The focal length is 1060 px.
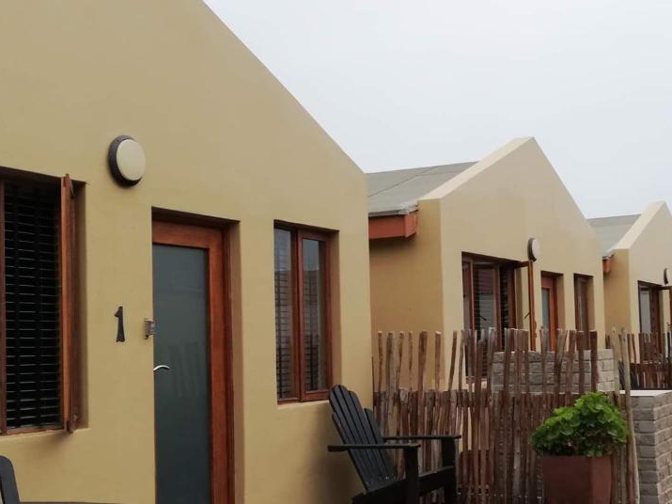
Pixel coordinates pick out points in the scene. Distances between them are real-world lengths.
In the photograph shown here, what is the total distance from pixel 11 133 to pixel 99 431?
176 centimetres

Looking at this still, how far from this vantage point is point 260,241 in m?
7.91

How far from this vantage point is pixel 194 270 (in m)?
7.43

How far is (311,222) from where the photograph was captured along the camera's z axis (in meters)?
8.59

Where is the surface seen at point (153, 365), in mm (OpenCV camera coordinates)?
(-1150, 715, 6742)

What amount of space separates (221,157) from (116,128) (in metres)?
1.14

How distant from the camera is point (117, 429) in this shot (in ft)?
20.7

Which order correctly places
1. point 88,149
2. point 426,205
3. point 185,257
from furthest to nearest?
point 426,205, point 185,257, point 88,149

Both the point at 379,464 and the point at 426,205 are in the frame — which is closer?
the point at 379,464

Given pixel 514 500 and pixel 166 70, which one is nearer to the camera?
pixel 166 70

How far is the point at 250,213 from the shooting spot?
307 inches

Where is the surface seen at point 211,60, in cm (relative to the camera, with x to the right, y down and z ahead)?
(-88, -135, 753)

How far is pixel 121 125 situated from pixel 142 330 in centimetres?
127

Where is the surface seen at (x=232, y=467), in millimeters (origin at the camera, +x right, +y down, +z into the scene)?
(-727, 1519, 7499)

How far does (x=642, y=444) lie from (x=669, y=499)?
1.89 ft

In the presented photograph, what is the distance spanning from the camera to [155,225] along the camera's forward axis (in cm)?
704

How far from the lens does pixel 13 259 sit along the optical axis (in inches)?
231

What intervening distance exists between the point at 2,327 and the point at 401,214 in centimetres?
518

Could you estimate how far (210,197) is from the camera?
736 cm

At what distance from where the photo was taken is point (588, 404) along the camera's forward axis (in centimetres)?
790

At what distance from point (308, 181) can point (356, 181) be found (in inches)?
33.9

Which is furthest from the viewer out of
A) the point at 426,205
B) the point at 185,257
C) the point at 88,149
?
the point at 426,205

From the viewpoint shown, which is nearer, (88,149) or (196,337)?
(88,149)
